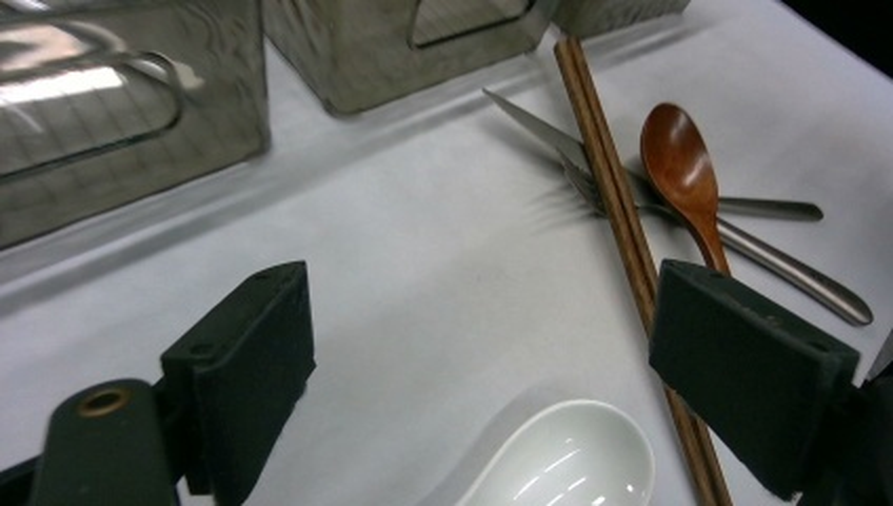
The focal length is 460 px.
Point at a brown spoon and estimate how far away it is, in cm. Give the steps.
Pixel: (677, 163)
Edges: (653, 112), (725, 257)
Size in pixels = sqrt((725 - 653)**2 + (257 - 112)**2) = 162 px
Real size ~ 8.2 cm
Distance = focal length * real size / size in pixels = 460 * 8.2 / 162 = 23.3 cm
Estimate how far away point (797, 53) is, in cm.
37.8
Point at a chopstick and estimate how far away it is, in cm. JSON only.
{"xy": [696, 441], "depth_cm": 17.3}
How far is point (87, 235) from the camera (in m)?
0.160
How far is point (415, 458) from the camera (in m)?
0.152
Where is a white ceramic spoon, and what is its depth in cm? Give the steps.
Pixel: (576, 458)
Edges: (498, 453), (651, 453)
Size in pixels = 651 - 498 = 153 px
Real size ~ 5.2 cm
Distance = focal length * real size / size in pixels = 460 * 5.2 / 153 = 15.6 cm
